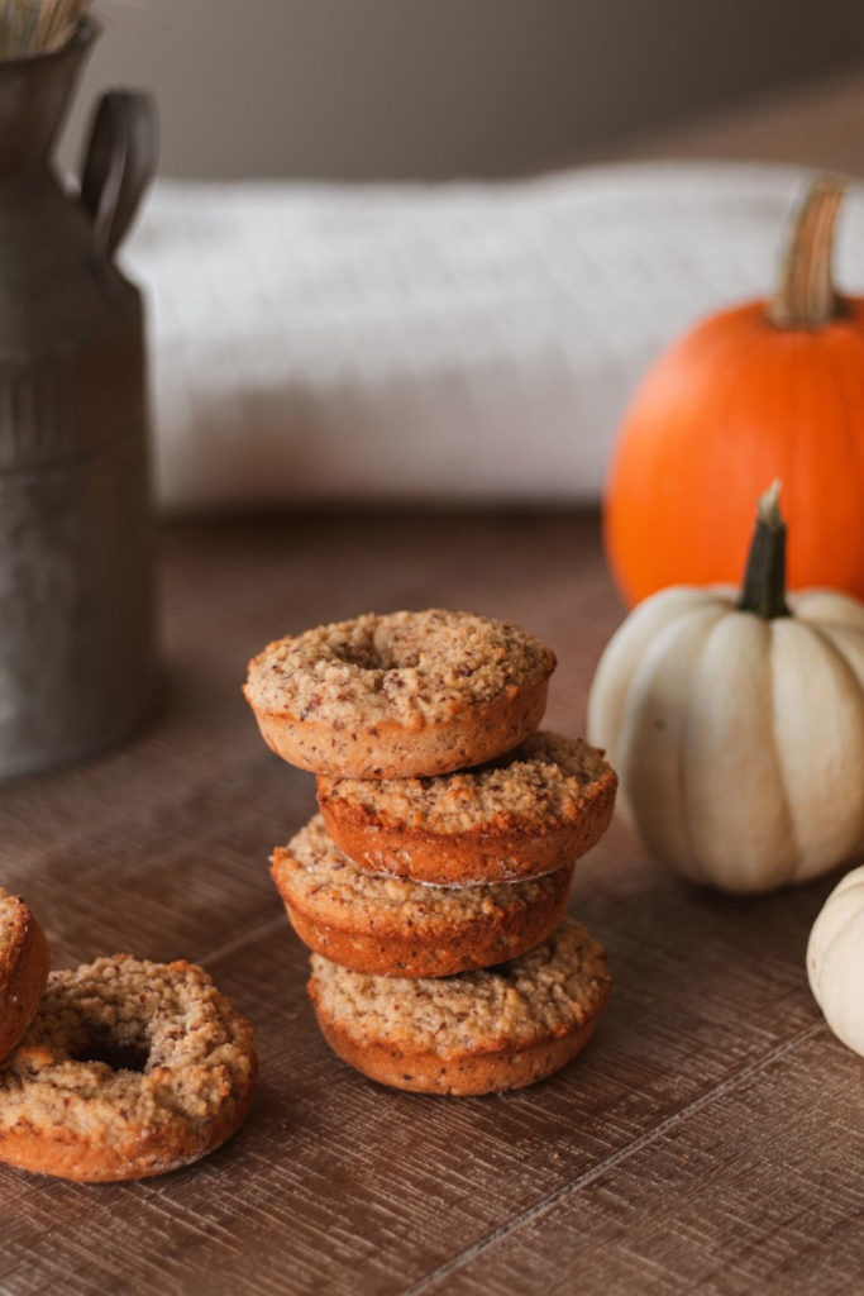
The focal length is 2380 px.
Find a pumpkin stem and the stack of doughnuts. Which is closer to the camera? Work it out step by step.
Pumpkin stem: at (810, 263), depth ≈ 81.3 cm
Stack of doughnuts: at (438, 847), depth ≈ 58.8 cm
Depths: 58.8 < 81.3
Closer to the camera: stack of doughnuts
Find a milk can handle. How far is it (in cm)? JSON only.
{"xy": [118, 163], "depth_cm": 76.0}
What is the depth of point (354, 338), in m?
0.95
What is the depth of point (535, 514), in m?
0.98
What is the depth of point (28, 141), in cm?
72.8
